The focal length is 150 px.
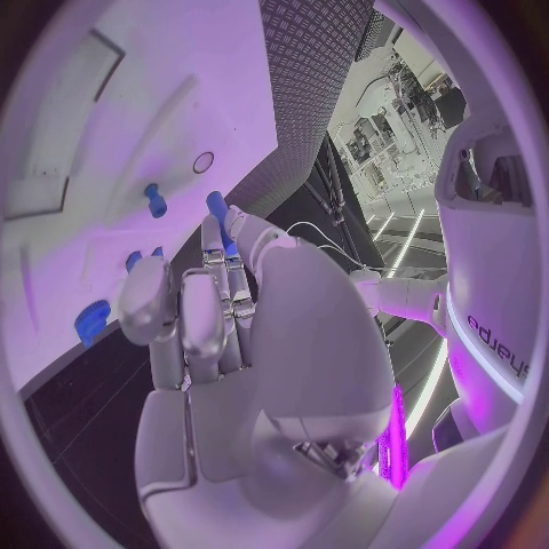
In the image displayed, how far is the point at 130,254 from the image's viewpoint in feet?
0.423

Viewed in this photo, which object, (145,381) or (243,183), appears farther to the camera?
(145,381)

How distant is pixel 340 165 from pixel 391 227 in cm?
394.4

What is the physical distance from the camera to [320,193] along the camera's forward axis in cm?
63.4

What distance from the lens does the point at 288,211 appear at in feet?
2.089

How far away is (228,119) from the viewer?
101 mm

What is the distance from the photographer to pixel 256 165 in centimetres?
20.8

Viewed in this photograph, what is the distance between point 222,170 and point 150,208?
0.303ft

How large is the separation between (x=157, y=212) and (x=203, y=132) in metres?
0.061

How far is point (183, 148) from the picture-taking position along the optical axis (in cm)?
9.1

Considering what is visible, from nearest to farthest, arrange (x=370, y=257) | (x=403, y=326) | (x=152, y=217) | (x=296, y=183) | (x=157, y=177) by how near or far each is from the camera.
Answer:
(x=157, y=177)
(x=152, y=217)
(x=296, y=183)
(x=370, y=257)
(x=403, y=326)

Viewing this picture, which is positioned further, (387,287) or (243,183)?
(387,287)

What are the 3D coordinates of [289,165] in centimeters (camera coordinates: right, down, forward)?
(4.4, -18.7, 29.9)

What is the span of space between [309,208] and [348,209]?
2.541ft

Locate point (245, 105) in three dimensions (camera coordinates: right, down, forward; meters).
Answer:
(-0.020, -0.114, 0.099)

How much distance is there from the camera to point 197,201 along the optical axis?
0.169m

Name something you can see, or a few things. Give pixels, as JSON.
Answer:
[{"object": "board", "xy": [137, 103]}]

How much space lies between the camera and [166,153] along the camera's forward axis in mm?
82
